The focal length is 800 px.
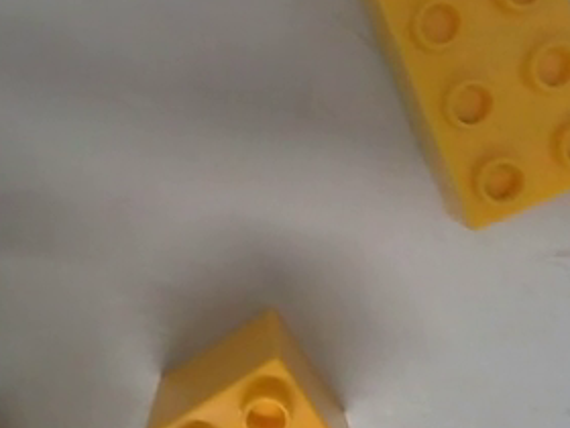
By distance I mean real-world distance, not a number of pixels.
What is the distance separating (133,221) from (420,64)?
0.070 meters

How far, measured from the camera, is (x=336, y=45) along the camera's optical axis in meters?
0.178

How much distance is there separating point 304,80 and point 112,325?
70 millimetres

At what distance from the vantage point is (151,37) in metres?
0.176

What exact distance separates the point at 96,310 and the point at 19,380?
0.026 meters

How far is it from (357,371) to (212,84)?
73mm

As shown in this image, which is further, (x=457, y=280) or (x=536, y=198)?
(x=457, y=280)

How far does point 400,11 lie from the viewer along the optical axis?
160 millimetres

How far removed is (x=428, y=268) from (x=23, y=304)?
0.307ft

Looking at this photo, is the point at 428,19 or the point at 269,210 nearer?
the point at 428,19

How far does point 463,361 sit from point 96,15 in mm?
113

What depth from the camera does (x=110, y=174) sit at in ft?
0.587

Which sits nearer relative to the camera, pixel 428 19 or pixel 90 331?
pixel 428 19

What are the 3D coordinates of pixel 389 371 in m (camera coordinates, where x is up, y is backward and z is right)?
(-0.037, -0.188, 0.024)

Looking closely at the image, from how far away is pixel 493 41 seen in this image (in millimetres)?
161

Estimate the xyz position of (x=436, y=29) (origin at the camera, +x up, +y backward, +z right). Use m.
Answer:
(0.034, -0.161, 0.028)

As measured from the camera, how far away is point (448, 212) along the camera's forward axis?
183 millimetres

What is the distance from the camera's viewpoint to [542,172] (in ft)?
0.540

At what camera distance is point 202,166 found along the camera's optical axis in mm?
180

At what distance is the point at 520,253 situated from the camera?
0.611 ft

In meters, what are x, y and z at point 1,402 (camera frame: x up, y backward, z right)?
(-0.046, -0.185, -0.069)
